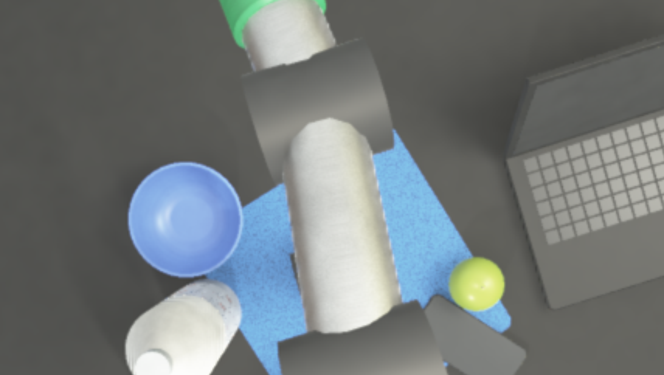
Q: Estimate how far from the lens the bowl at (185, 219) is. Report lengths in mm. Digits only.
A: 914
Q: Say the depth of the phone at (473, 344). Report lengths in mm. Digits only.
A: 915
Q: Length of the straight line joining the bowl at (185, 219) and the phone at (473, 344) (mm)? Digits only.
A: 402
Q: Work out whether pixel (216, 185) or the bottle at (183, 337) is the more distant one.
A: pixel (216, 185)
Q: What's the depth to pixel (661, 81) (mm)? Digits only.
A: 838
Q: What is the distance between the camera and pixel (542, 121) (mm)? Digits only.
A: 840
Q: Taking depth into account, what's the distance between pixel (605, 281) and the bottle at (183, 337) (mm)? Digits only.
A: 550
